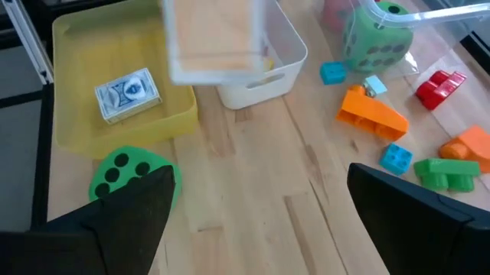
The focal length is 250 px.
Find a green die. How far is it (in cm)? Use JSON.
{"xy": [377, 44], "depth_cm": 32.8}
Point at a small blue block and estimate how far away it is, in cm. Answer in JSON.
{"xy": [395, 160], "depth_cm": 33.9}
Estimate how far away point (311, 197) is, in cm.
34.1
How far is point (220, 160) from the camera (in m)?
0.37
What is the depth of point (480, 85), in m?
0.41
